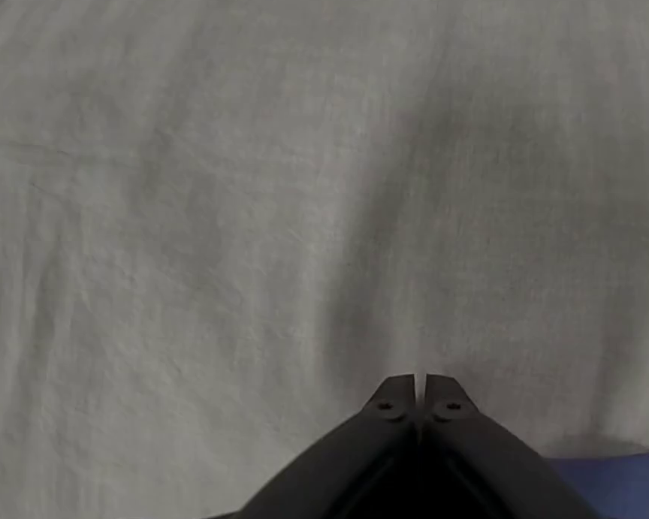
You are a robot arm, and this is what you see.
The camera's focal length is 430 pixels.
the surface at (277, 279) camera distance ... 138 millimeters.
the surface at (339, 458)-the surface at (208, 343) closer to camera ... The surface at (339, 458).
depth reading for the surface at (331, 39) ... 157 millimeters.
